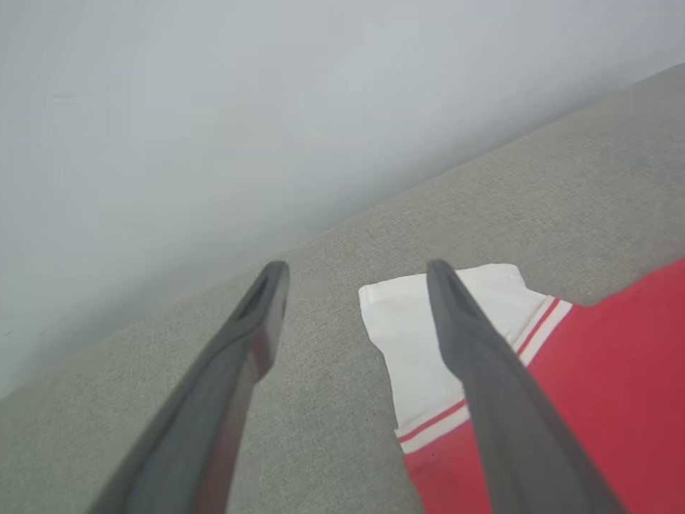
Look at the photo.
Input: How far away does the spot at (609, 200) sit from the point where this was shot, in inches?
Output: 13 inches.
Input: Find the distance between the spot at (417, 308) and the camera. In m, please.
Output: 0.30 meters.
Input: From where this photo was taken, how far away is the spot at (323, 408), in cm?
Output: 26 centimeters.
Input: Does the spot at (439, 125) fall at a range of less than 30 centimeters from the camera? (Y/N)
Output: N.
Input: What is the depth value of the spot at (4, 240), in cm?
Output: 39 centimeters.
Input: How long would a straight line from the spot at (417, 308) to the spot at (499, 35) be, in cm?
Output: 34 centimeters.
